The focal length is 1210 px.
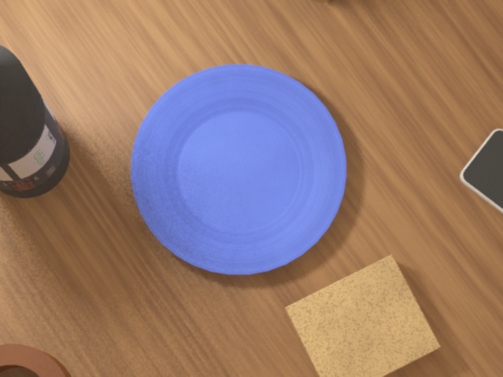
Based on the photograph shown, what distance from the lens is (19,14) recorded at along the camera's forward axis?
48.69 inches

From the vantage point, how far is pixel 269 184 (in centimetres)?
119.9

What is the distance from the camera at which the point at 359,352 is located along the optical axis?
3.747 ft

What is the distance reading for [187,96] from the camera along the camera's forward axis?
47.40 inches

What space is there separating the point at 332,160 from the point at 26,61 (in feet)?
1.071

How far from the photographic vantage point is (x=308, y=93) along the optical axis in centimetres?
119.9

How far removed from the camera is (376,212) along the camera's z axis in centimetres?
119.8

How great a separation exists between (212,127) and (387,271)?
0.226 meters

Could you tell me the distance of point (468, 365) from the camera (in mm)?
1169

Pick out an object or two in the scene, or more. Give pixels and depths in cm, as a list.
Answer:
- box (362, 324): 114.7 cm

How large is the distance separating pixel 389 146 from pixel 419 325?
0.185m

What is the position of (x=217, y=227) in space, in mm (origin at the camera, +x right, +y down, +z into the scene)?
(-34, 38, 1191)

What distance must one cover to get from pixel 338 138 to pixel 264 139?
0.075 meters

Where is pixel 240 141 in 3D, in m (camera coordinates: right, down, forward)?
(-0.011, -0.047, 1.208)

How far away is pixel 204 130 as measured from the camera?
121.0 centimetres
